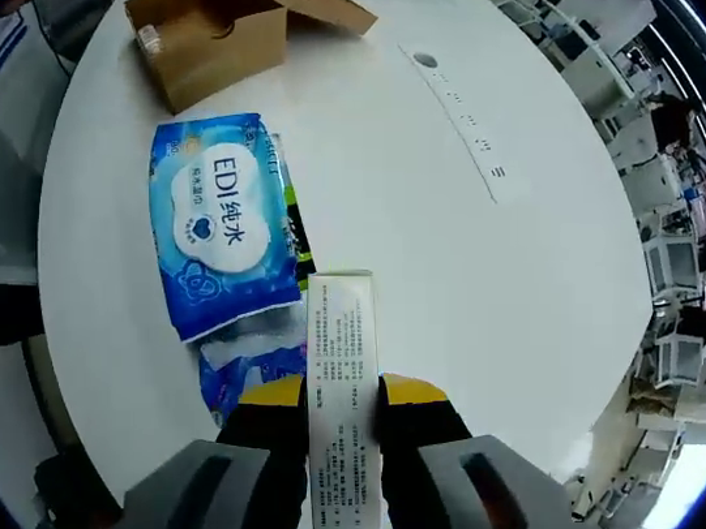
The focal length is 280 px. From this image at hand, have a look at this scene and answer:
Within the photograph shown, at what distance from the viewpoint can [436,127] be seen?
30.3 centimetres

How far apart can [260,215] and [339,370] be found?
0.14 m

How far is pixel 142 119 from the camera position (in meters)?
0.22

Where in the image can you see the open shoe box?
[214, 30]

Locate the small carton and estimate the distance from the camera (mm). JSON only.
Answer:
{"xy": [341, 379], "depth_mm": 97}

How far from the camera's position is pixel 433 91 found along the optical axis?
31.8cm

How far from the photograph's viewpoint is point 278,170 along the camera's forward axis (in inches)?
8.14

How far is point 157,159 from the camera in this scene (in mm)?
178

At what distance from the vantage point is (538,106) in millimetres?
389

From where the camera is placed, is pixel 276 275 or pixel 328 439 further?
pixel 276 275

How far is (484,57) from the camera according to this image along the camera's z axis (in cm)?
38.2

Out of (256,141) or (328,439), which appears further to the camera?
(256,141)

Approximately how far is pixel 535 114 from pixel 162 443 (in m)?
0.73

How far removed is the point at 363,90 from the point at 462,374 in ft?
1.13

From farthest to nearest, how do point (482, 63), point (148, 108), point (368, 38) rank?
point (482, 63) → point (368, 38) → point (148, 108)

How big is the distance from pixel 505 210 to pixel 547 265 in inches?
3.94

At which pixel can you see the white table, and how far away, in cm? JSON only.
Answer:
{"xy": [473, 249], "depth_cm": 27.9}

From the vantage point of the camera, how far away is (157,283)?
0.669 ft

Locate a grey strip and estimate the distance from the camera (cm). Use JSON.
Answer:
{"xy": [457, 116], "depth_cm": 31.7}

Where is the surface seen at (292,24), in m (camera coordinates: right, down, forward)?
(-0.089, -0.373, 0.297)

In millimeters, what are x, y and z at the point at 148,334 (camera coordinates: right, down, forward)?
(-185, 65, 194)
